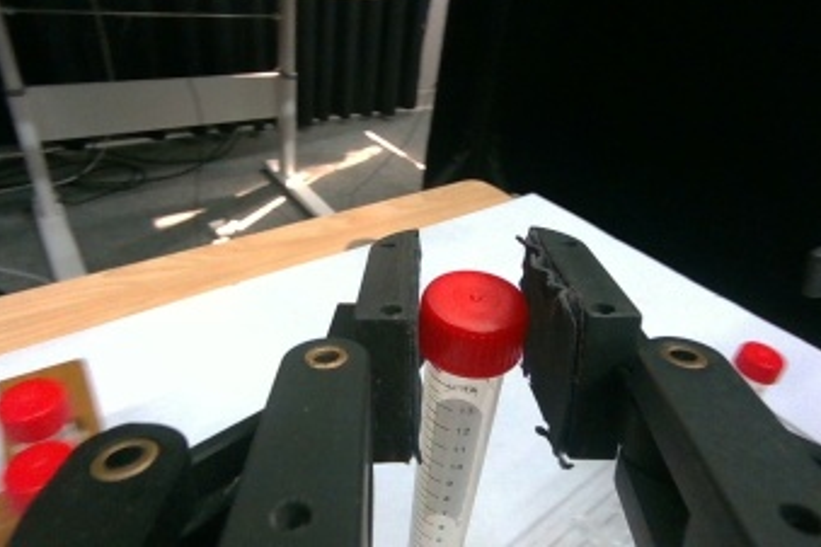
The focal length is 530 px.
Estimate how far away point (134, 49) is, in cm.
176.9
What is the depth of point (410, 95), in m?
2.677
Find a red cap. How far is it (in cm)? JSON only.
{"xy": [471, 303], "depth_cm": 9.1}
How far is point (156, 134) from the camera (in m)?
2.063
